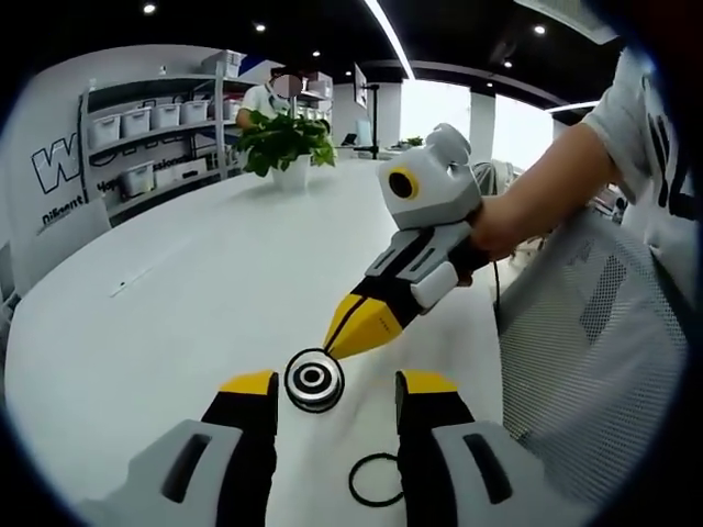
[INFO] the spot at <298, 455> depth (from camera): 5 in
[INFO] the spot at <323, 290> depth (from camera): 12 in
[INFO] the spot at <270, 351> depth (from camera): 8 in
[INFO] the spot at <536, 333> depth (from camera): 8 in
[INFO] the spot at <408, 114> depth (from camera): 174 in
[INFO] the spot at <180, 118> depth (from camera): 57 in
